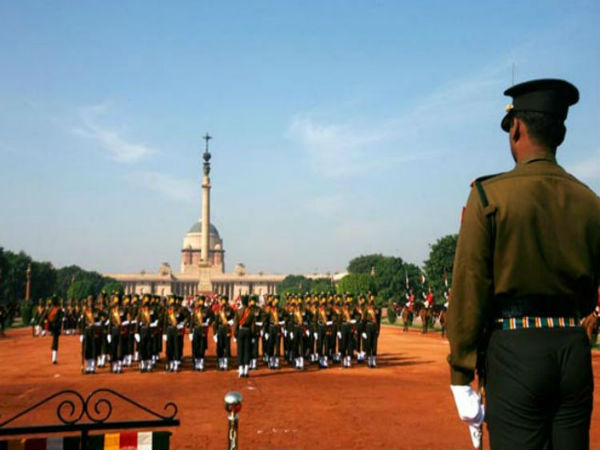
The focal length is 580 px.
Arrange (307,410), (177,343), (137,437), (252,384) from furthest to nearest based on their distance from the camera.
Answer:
(177,343) → (252,384) → (307,410) → (137,437)

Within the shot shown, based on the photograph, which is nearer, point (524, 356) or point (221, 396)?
point (524, 356)

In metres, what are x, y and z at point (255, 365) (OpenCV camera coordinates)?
(-1.44, 4.54, 18.72)

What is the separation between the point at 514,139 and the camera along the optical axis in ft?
10.3

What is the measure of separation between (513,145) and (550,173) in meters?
0.29

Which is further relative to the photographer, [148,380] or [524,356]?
[148,380]

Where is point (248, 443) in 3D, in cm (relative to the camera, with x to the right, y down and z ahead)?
(-77, 329, 871)

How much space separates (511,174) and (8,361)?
22120 millimetres

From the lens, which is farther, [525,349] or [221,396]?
[221,396]

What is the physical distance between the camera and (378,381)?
623 inches

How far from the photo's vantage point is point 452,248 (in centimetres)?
5784

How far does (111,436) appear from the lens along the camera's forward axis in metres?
4.18

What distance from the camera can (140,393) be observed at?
13.9 metres

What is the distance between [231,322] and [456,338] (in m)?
16.5

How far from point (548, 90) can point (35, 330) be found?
38.5m

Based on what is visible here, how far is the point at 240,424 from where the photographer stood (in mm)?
10148

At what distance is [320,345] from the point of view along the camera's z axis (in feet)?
63.9

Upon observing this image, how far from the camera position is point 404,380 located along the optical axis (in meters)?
16.0

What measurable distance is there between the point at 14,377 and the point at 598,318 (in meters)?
21.6

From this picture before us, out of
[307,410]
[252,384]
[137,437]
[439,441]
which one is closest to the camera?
[137,437]

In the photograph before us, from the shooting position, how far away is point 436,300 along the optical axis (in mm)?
53844

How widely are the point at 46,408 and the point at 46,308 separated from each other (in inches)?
904

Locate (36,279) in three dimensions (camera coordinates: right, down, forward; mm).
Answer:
(-33814, 6994, 74312)
